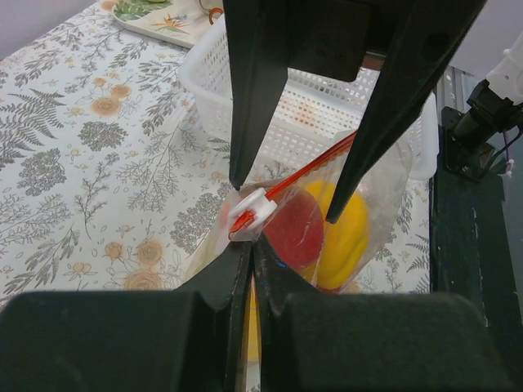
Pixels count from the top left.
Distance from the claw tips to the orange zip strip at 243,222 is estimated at 21 mm.
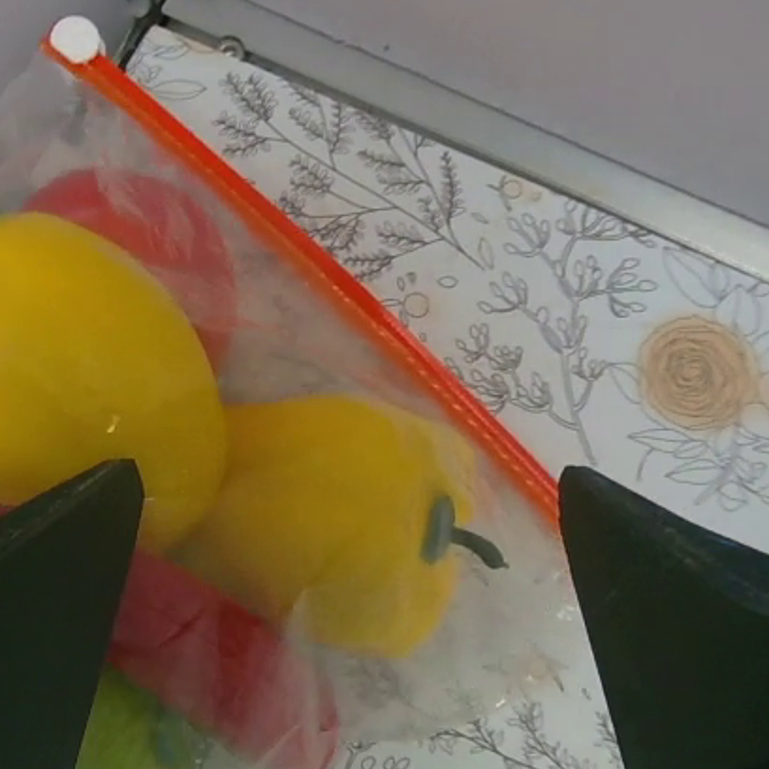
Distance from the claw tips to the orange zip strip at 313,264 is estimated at 129 mm.
